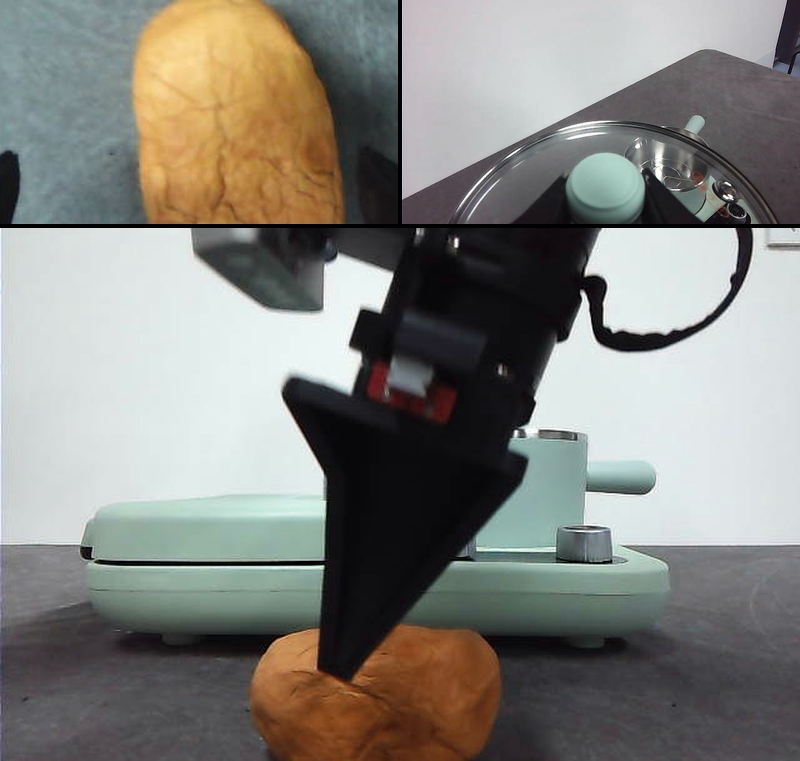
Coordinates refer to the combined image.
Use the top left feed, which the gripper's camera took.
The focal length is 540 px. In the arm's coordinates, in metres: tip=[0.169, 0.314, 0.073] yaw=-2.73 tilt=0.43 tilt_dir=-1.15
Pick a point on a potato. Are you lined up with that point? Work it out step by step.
Potato: pixel (240, 172)
Going straight down, the gripper lands at: (191, 160)
Error right in the picture ~ 0.012 m
Error up in the picture ~ -0.003 m
Picture right, in the arm's axes = (cos(yaw), sin(yaw)) = (cos(-2.73), sin(-2.73)) = (-0.916, -0.400)
Picture up, in the arm's axes = (-sin(yaw), cos(yaw)) = (0.400, -0.916)
Move = error right * picture right + error up * picture up = 0.012 * (-0.916, -0.400) + (-0.003) * (0.400, -0.916) = (-0.012, -0.002) m
Goal = tip + move = (0.169, 0.314) + (-0.012, -0.002) = (0.157, 0.312) m
Distance to move = sqrt((-0.012)**2 + (-0.002)**2) = 0.012 m
Lined up (within 0.02 m)? 0.012 < 0.02, so yes
